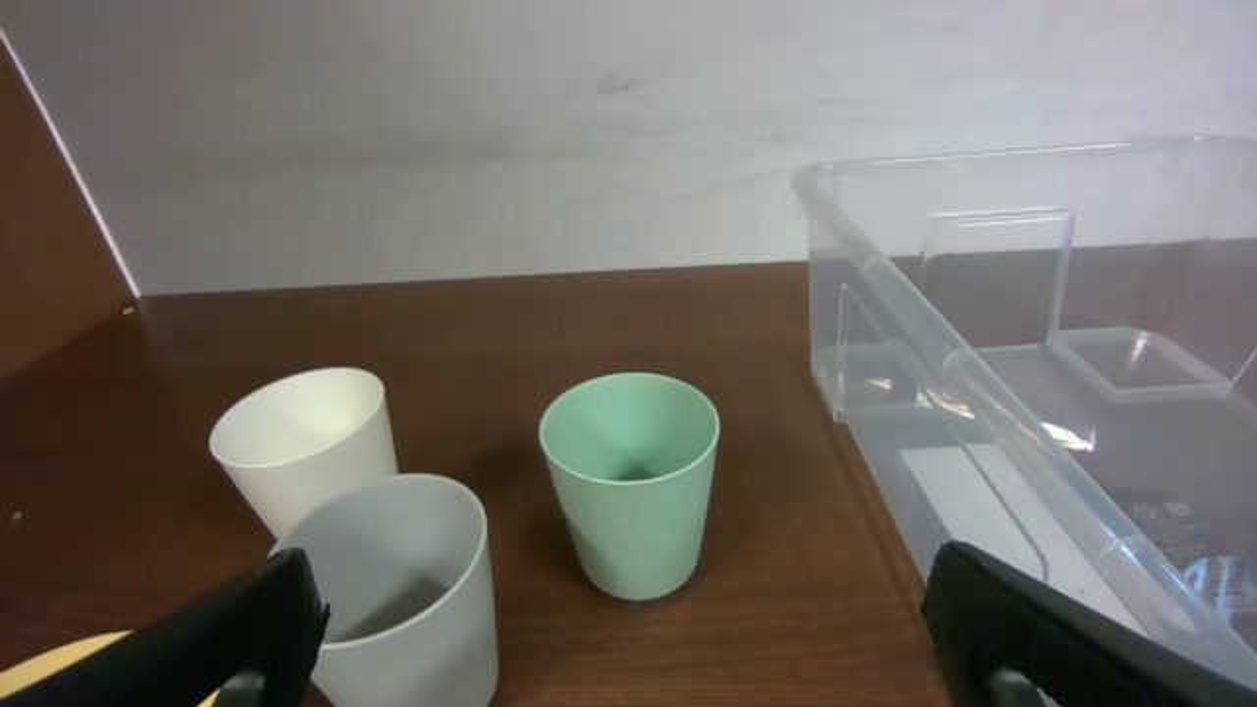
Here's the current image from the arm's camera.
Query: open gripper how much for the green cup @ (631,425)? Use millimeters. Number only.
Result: 62
